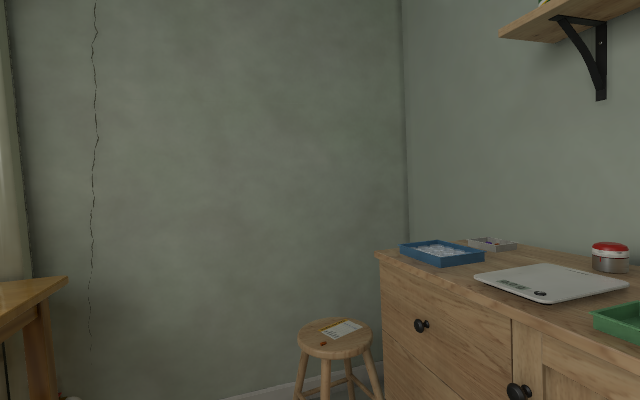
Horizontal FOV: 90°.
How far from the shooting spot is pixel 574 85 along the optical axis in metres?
0.87

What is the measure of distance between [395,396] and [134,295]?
105.1 cm

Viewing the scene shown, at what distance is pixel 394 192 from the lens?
1.64 m

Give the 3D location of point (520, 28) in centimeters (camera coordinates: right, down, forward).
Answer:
(50.0, -42.8, 80.4)

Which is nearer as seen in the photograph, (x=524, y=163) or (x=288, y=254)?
(x=524, y=163)

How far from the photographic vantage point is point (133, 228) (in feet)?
4.23

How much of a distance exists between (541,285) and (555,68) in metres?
0.67

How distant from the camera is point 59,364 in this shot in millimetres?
1231

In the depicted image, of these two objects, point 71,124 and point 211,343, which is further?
point 211,343

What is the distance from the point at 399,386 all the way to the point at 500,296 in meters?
0.53

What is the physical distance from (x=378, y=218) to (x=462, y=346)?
0.95 meters

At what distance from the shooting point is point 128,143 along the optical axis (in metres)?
1.27

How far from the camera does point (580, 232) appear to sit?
880 millimetres

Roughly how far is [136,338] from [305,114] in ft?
3.89

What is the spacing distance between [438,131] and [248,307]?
114.4 centimetres

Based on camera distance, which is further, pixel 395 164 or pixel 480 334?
pixel 395 164

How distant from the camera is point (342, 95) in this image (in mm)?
1535

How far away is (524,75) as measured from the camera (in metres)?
1.01

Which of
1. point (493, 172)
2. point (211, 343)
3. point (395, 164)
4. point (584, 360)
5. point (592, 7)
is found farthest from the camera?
point (395, 164)

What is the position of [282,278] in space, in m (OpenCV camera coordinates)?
(-0.172, 0.361, 1.482)

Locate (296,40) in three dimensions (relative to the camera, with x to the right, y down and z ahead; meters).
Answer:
(-0.106, -0.721, 1.457)

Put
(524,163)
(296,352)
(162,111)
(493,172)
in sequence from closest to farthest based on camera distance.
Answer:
1. (524,163)
2. (493,172)
3. (162,111)
4. (296,352)

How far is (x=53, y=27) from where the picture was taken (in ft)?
3.88
